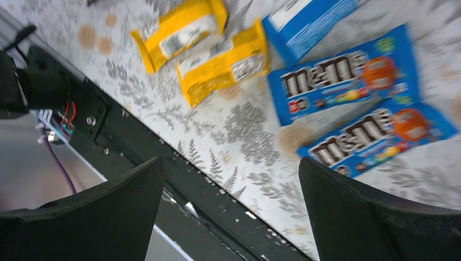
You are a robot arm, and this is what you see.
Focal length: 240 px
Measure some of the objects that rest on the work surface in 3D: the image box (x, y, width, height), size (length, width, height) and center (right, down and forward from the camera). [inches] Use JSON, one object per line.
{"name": "blue candy packet", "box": [268, 24, 153, 102], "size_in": [5.3, 2.7, 1.1], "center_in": [4.3, -2.0, 9.5]}
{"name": "yellow candy packet", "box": [176, 20, 94, 87], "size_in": [4.7, 2.3, 1.0], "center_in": [-0.4, -3.0, 11.2]}

